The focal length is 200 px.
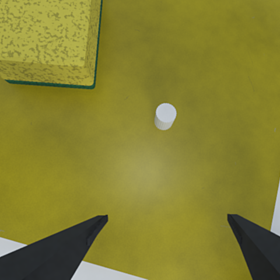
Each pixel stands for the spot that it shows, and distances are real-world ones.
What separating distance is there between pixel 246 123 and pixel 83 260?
182 mm

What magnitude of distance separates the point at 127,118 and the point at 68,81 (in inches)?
2.14

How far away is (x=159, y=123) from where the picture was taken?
0.169m

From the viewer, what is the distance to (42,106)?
0.617 feet

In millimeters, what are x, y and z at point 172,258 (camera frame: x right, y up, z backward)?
(28, -96, -158)

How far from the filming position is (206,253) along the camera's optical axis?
0.519 feet

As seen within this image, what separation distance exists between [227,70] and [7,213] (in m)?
0.225

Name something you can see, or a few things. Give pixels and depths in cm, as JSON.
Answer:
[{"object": "sponge", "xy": [41, 41], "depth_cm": 15.8}, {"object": "cap", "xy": [164, 116], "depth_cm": 16.0}]

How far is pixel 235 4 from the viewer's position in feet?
0.701

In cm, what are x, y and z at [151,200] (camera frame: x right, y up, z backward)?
(1.1, -5.0, -16.9)

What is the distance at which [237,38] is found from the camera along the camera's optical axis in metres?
0.204

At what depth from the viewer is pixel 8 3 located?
16.4 cm

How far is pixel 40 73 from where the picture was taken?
17.1 centimetres

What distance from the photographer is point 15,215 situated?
0.556ft
